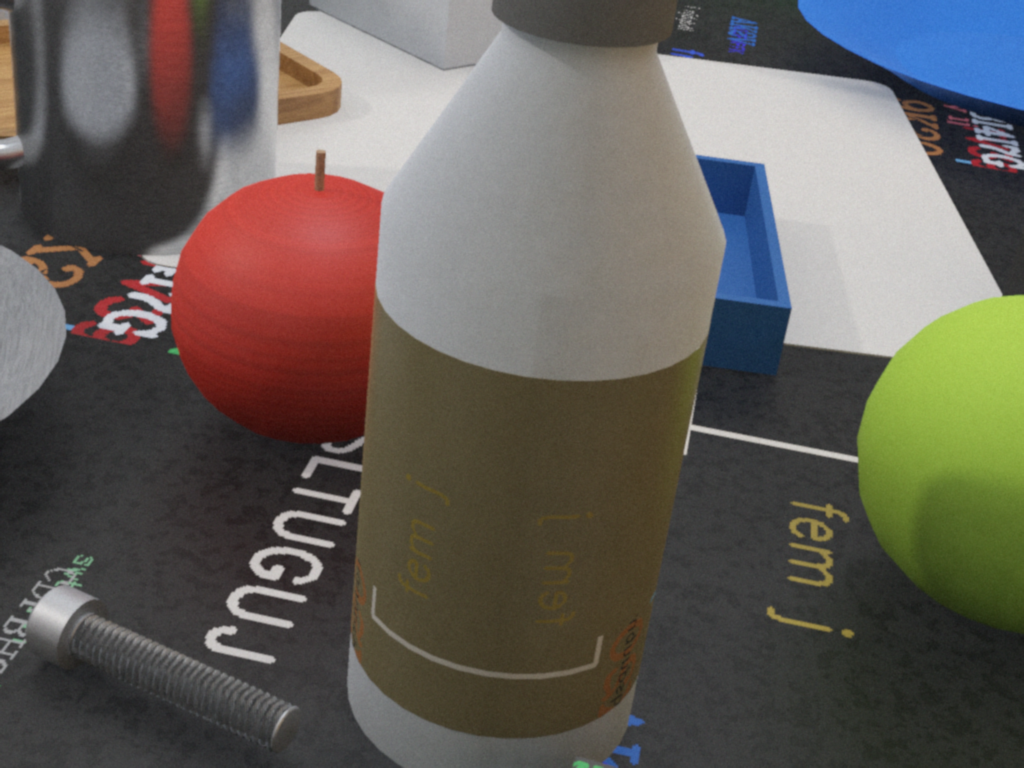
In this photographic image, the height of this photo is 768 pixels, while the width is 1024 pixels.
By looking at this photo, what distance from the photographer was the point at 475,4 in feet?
2.150

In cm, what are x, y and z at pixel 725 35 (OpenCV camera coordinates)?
(11.4, -18.5, 76.8)

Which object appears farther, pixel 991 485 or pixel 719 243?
pixel 991 485

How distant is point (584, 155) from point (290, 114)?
14.74 inches

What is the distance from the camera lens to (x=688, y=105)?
2.164 ft

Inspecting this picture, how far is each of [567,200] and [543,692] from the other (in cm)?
9.8

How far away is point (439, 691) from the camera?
27.4cm

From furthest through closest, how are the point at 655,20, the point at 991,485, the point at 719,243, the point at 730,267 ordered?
the point at 730,267
the point at 991,485
the point at 719,243
the point at 655,20

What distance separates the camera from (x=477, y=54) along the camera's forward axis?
0.670m

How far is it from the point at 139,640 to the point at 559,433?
0.108m

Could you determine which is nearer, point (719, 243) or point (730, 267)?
point (719, 243)

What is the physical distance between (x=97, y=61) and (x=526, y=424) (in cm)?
25.4

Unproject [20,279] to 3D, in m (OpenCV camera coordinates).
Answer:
(-0.137, -0.029, 0.404)

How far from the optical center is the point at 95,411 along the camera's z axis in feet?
1.270

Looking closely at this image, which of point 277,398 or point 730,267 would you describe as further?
point 730,267

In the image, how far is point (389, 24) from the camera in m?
0.680

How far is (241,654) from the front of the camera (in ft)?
1.021

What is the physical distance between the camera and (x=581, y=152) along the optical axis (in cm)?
22.9

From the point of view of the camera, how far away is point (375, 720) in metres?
0.290

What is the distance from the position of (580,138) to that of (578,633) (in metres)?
0.094

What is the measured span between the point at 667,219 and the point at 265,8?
25.9cm

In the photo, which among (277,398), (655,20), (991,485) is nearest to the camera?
(655,20)

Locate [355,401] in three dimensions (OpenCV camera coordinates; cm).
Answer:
(-3.9, 0.4, 35.6)
